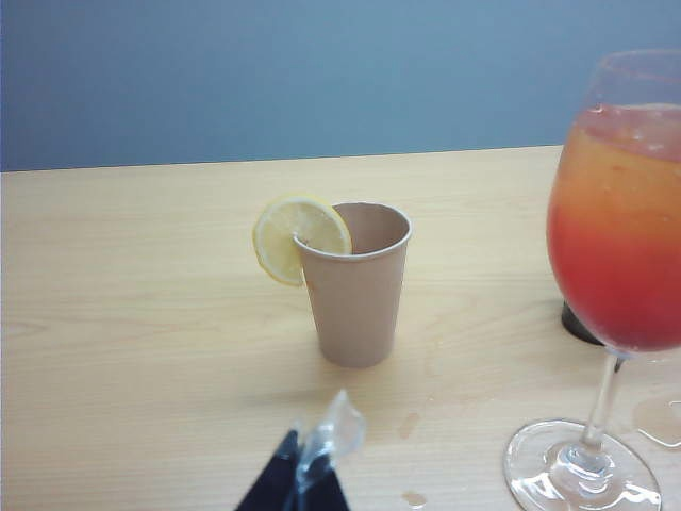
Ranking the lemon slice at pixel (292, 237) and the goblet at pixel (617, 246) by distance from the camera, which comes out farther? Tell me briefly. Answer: Farther: the lemon slice
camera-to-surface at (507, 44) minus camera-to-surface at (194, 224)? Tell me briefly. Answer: Looks like 11.8 centimeters.
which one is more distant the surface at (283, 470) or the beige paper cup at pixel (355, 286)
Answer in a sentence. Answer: It would be the beige paper cup at pixel (355, 286).
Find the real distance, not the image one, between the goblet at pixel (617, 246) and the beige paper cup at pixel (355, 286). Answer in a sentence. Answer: My estimate is 15.4 centimeters.
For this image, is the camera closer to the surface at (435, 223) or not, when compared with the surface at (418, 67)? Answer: Yep
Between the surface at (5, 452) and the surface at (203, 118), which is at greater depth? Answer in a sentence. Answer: The surface at (203, 118) is more distant.
